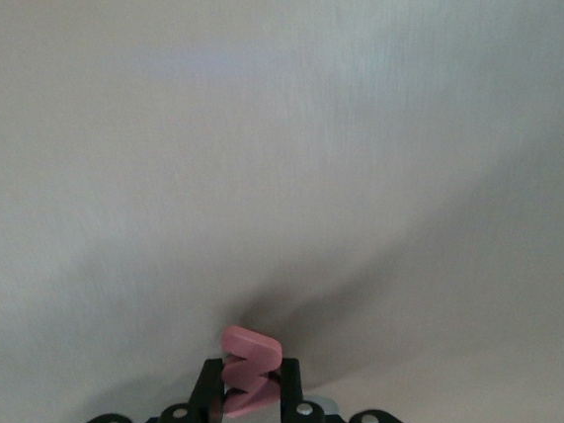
> Tell me the distance from the viewpoint to the red letter. In centimetres, please. Answer in a sentence.
Along the camera's viewing axis, the red letter is 14.4 centimeters out.
> Does the red letter measure less than 1 centimeter from side to side? True or false?
False.
> The length of the red letter is what, in centimetres? Answer in a sentence.
Taking its longest dimension, the red letter measures about 3.2 centimeters.
